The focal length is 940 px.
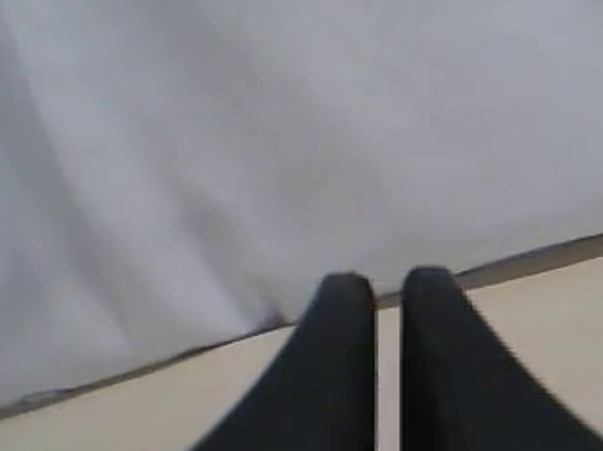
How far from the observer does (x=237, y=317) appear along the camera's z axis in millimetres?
810

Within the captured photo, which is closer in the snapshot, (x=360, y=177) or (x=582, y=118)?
(x=582, y=118)

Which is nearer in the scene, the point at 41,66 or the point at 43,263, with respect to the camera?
the point at 41,66

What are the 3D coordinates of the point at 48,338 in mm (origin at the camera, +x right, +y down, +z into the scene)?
(-216, 95, 844)

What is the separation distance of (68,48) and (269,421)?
69.1cm

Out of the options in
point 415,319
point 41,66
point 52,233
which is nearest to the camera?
point 415,319

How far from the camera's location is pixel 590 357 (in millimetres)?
577

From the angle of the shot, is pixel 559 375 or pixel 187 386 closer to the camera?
pixel 559 375

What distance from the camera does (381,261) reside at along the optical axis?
738 millimetres

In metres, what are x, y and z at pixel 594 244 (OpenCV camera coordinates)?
(0.218, 0.014, 0.703)

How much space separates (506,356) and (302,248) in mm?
660

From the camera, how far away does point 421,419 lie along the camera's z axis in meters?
0.093

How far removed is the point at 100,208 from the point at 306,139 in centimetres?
18.4

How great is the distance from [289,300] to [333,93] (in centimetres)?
18.6

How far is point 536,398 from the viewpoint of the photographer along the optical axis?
85 millimetres

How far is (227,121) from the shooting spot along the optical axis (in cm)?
72.2

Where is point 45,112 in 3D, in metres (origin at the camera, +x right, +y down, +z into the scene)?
(-0.202, -0.090, 0.757)

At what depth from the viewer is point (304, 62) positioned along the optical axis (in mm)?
683

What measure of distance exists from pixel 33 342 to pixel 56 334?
24 mm

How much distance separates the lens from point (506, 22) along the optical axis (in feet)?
2.086

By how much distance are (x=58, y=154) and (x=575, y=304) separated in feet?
1.360

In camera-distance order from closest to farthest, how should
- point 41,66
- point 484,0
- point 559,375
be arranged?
point 559,375, point 484,0, point 41,66

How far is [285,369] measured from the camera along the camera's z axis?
0.092 meters
